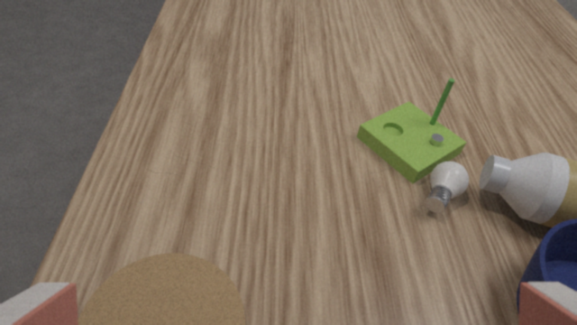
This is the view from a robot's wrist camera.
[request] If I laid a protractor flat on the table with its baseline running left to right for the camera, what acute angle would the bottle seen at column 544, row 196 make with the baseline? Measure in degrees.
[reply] About 19 deg
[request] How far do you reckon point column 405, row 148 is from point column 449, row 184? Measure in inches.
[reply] About 2.2 in
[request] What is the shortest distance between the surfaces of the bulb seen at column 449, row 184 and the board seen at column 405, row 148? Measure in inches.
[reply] About 0.2 in
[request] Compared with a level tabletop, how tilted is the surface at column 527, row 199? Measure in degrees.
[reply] About 83 deg
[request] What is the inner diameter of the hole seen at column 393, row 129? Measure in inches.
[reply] About 0.8 in
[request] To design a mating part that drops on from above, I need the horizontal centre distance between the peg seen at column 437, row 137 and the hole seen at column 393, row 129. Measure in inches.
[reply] About 1.6 in
